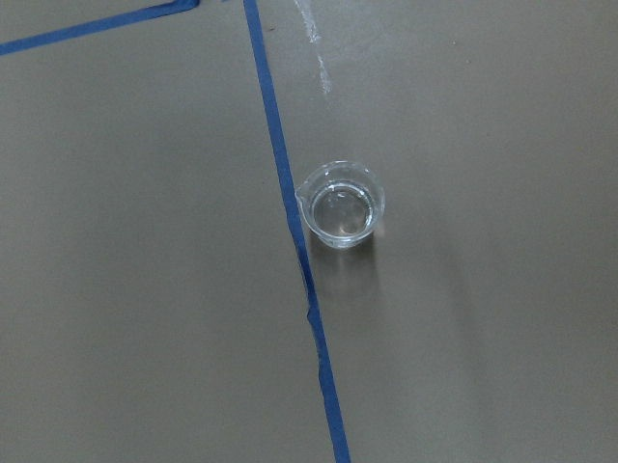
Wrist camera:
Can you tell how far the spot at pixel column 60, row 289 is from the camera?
approximately 329 millimeters
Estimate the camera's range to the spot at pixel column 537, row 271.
approximately 310 millimeters
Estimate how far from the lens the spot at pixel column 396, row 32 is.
approximately 338 millimeters
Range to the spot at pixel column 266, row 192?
approximately 328 millimeters
